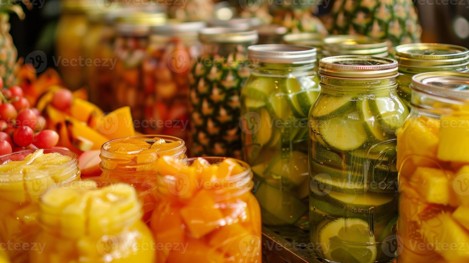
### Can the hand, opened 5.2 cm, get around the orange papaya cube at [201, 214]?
yes

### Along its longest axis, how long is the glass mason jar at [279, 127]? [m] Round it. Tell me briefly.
Judging from the image, the glass mason jar at [279, 127] is about 0.18 m long.

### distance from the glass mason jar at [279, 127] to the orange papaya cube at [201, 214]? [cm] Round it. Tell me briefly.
Straight-line distance, the glass mason jar at [279, 127] to the orange papaya cube at [201, 214]: 16 cm.

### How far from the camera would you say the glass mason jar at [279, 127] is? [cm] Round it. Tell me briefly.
The z-distance from the camera to the glass mason jar at [279, 127] is 65 cm.

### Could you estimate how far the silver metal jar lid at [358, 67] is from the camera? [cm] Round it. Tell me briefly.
The z-distance from the camera to the silver metal jar lid at [358, 67] is 56 cm.

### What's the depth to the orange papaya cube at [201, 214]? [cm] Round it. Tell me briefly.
The orange papaya cube at [201, 214] lies at roughly 52 cm from the camera.

